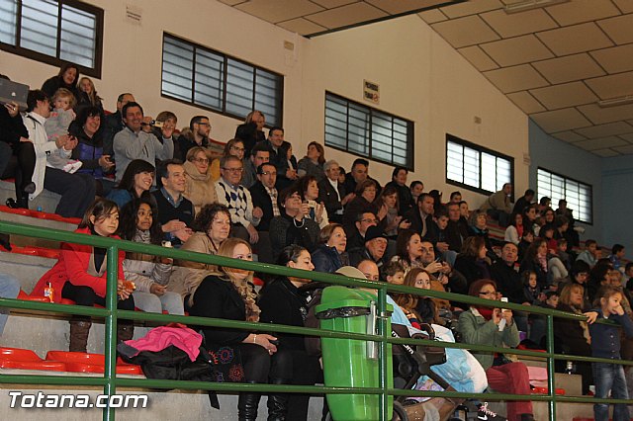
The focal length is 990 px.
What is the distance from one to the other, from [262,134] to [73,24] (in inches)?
101

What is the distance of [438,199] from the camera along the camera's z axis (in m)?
14.7

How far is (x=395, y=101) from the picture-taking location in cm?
1645

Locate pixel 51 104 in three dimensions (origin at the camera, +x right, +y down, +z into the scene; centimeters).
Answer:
(-252, -101, 948)

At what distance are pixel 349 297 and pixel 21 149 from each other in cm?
418

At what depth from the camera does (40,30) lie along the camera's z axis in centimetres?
1109

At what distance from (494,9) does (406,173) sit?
116 inches

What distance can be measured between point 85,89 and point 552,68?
1000 centimetres

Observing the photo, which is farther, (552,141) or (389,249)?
(552,141)

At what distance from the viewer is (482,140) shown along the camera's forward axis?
1872cm

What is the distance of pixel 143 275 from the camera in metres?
7.00

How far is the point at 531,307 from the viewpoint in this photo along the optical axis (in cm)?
626

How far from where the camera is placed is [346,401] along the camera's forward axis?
5.14 m

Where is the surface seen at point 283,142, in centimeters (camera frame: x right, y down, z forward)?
(-41, -83, 1224)

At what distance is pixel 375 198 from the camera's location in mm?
12562

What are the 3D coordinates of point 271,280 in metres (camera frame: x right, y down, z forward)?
(-0.29, 0.44, 6.30)

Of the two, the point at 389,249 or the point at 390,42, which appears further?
the point at 390,42

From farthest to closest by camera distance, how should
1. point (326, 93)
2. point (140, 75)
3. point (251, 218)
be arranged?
1. point (326, 93)
2. point (140, 75)
3. point (251, 218)

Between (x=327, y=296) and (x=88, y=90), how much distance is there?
556cm

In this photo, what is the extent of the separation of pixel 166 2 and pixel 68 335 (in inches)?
290

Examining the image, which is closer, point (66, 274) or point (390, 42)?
point (66, 274)

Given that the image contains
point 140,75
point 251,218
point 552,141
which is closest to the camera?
point 251,218

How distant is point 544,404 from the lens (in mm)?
9180
